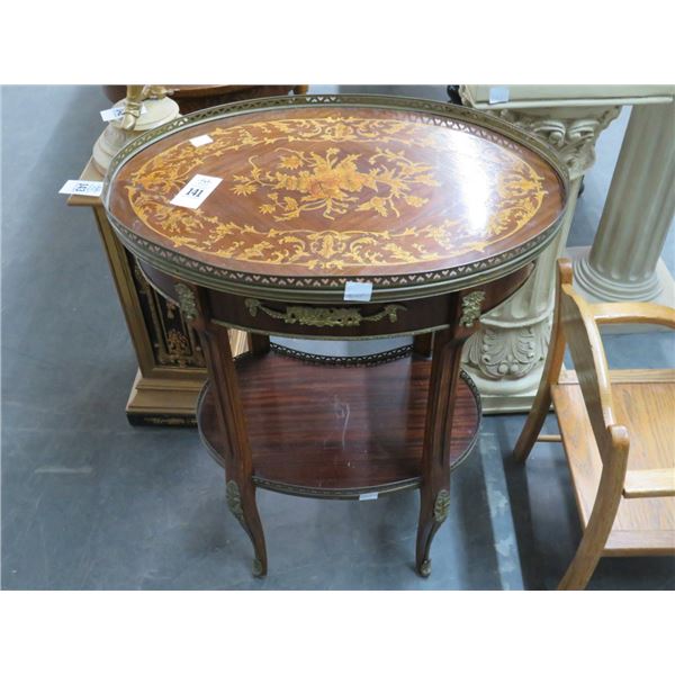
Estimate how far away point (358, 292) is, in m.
1.008
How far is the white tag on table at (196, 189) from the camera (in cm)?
125.8
